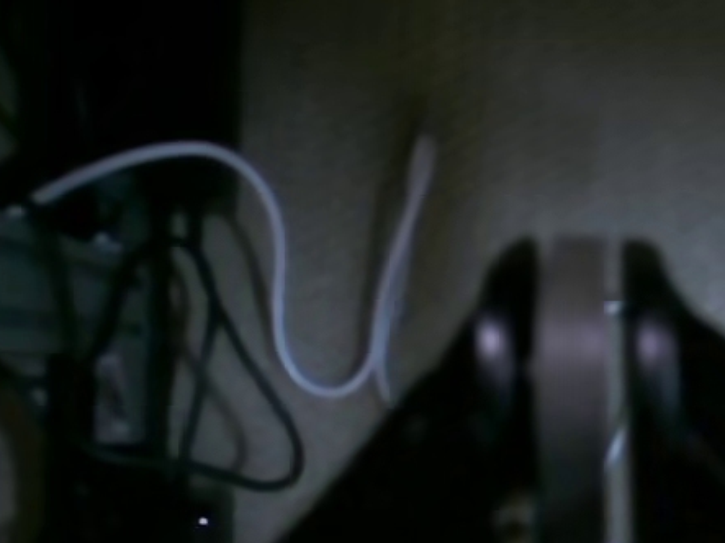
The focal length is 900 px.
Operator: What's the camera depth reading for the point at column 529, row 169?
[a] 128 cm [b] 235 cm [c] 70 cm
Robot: c
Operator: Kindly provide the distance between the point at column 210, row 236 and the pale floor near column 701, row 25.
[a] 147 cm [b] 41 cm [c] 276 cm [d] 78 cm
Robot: b
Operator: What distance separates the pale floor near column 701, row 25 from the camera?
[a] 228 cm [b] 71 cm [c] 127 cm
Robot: b
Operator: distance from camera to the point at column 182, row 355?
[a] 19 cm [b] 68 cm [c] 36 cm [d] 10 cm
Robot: b
